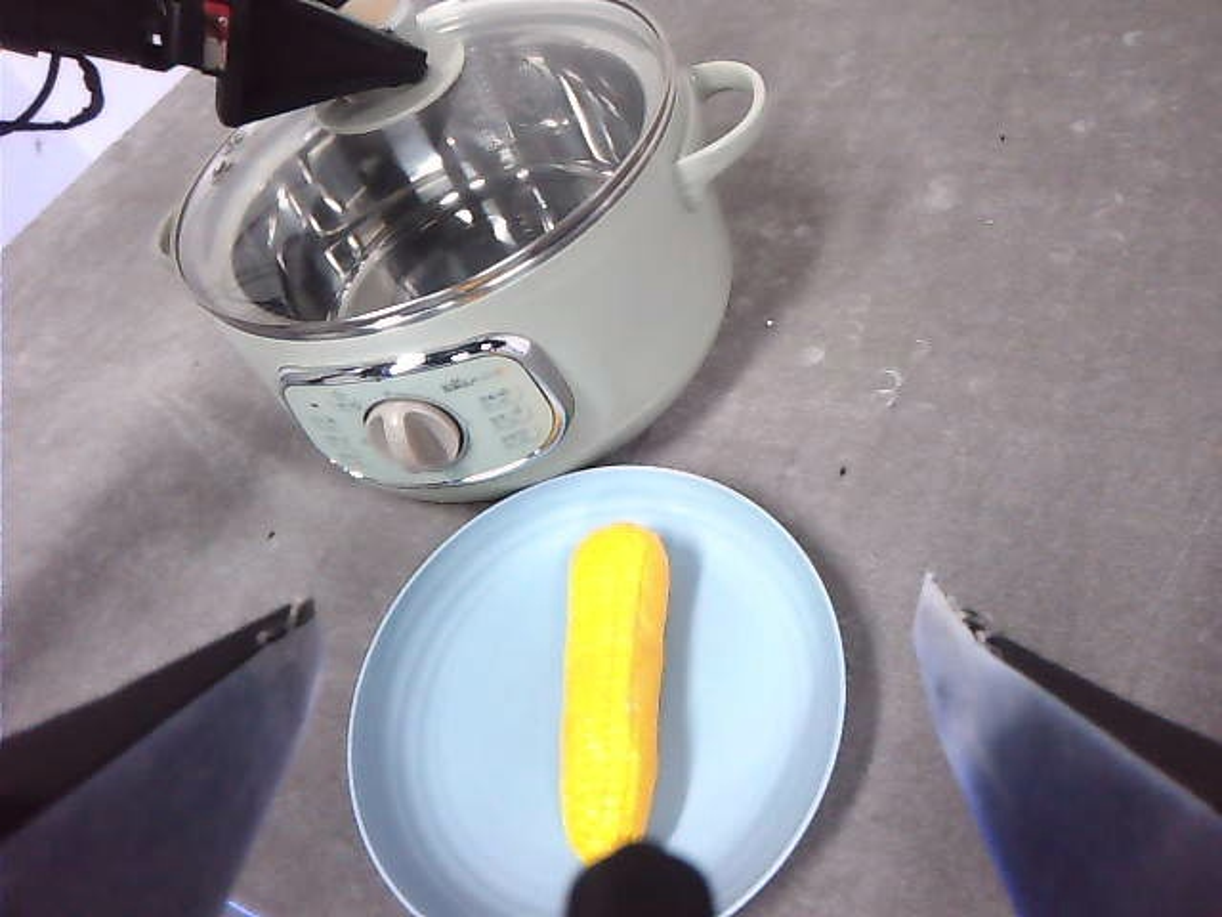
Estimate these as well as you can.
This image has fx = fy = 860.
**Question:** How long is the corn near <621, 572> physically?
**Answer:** 4.9 in

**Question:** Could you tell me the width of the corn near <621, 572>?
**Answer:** 1.4 in

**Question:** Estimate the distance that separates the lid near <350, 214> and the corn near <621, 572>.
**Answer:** 10.7 in

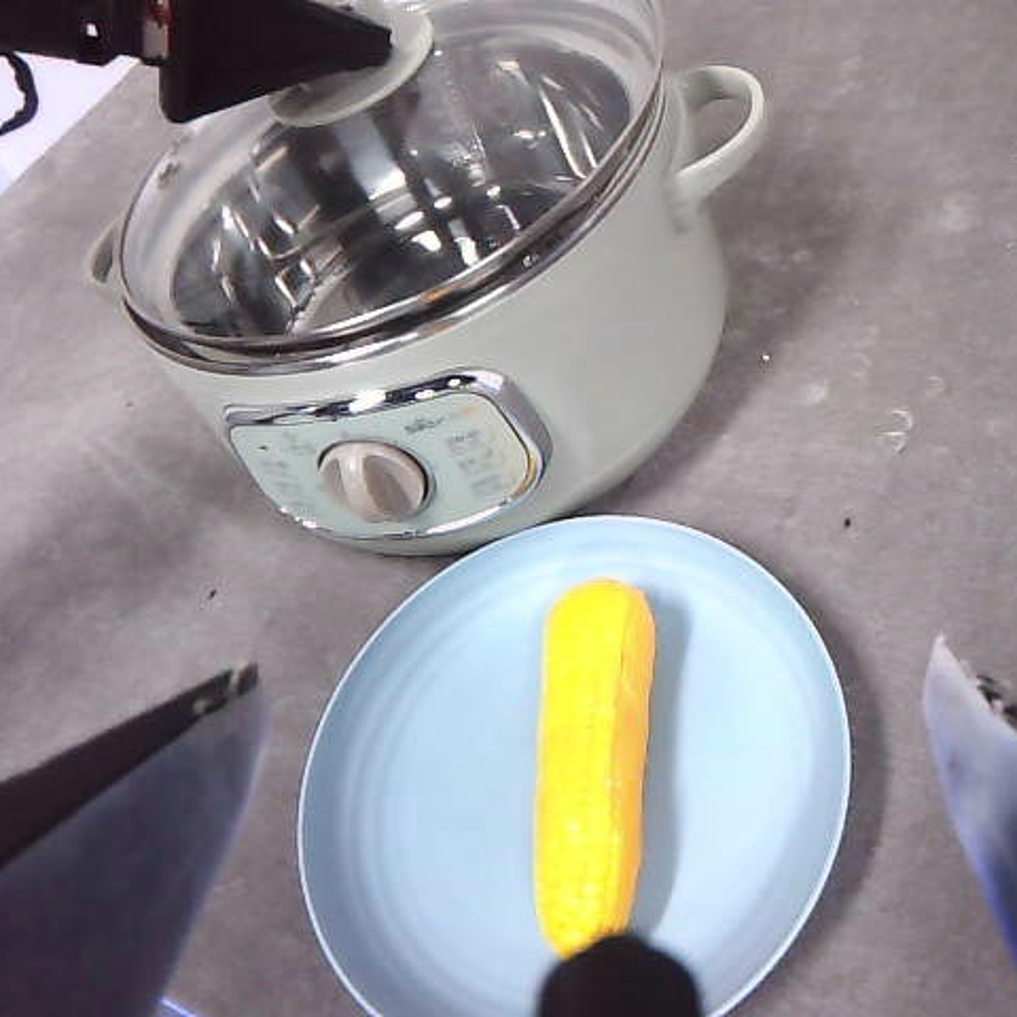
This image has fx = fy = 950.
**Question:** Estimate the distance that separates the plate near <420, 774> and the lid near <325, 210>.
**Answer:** 11.3 in

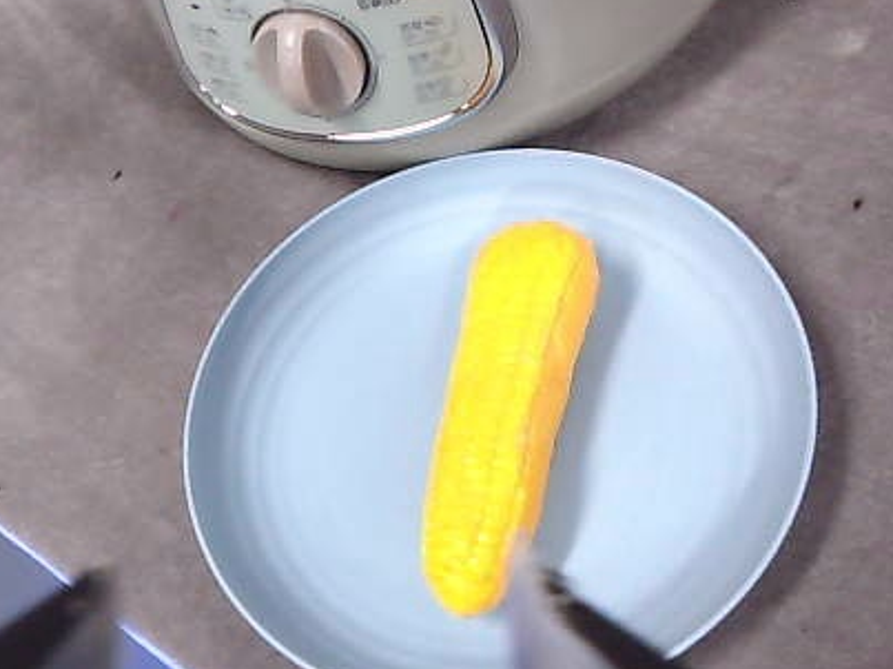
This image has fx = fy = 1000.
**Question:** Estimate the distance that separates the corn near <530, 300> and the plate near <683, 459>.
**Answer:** 2.7 in

